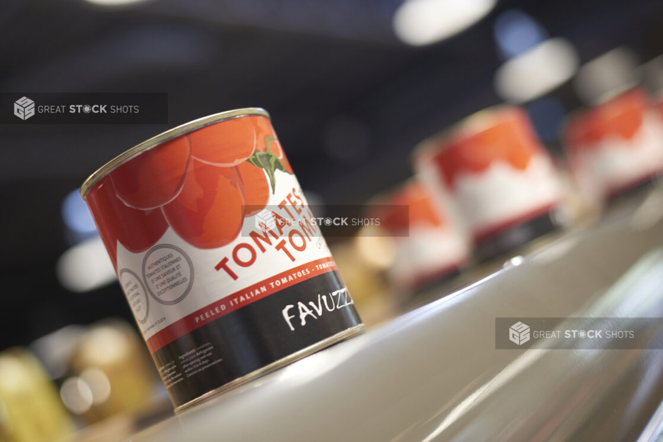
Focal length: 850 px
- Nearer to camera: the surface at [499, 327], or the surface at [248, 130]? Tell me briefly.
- The surface at [499, 327] is nearer.
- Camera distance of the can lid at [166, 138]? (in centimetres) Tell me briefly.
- Approximately 43.0 cm.
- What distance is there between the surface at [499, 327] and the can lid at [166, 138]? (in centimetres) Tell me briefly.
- Roughly 18.9 cm in a straight line.
